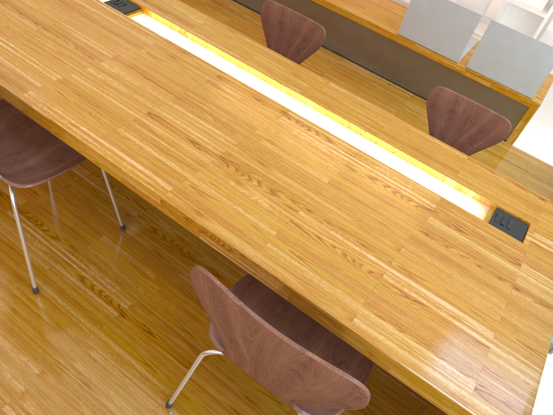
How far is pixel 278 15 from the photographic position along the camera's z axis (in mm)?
2459

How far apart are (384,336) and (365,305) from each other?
7cm

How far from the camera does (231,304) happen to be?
84 cm

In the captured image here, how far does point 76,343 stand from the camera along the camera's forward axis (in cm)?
143

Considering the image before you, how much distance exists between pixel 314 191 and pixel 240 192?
0.19 metres

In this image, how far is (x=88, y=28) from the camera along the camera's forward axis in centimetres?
150

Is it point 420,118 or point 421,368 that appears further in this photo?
point 420,118

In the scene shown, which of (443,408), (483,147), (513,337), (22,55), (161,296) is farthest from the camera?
(483,147)

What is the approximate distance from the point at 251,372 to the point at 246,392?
46cm

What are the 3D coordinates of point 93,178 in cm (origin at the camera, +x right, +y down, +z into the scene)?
(-72, -12, 189)

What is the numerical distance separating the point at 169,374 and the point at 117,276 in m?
0.39

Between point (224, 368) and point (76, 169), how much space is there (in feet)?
3.29

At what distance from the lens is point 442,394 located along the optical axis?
0.89m

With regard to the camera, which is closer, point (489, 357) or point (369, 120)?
point (489, 357)

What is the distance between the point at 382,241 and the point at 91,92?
0.85 meters

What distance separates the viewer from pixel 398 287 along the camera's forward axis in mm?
1035

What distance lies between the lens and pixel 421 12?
10.3 feet

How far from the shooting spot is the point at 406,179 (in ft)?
4.26

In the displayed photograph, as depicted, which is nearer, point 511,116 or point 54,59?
point 54,59

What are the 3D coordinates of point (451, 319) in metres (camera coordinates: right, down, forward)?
(0.37, 0.23, 1.01)

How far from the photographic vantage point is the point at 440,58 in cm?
323

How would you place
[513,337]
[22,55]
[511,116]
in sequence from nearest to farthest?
[513,337] < [22,55] < [511,116]

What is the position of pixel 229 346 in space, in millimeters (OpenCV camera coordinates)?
(-98, 291, 1003)
